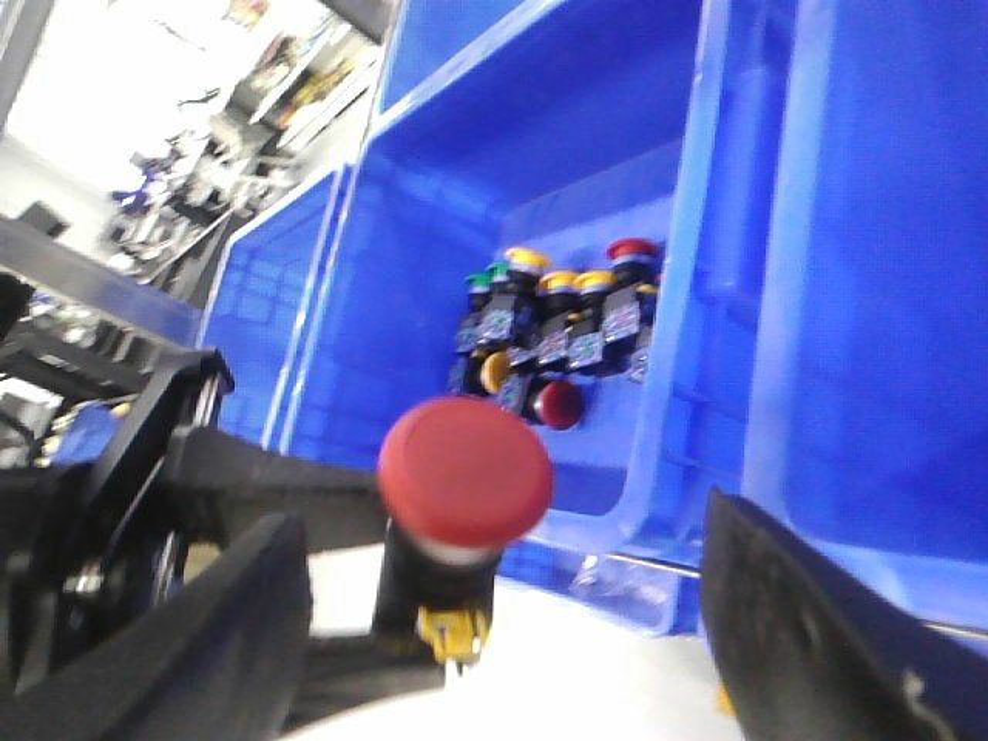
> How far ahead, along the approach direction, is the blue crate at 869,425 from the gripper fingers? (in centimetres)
Something like 14.3 centimetres.
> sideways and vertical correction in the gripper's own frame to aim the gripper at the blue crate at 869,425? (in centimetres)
Go 12.8 centimetres to the right and 4.6 centimetres down.
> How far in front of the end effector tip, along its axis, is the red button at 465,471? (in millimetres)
Something like 45 millimetres.
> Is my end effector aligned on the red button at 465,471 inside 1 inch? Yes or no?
yes
